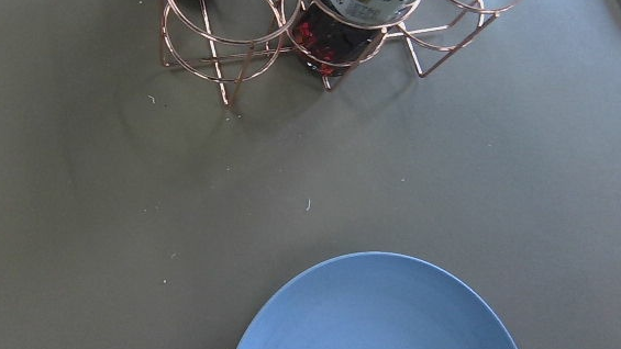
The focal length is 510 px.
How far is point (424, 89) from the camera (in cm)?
36.2
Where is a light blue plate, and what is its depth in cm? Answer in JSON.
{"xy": [365, 321], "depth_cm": 30.7}
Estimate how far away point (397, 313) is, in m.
0.308
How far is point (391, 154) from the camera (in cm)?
34.6
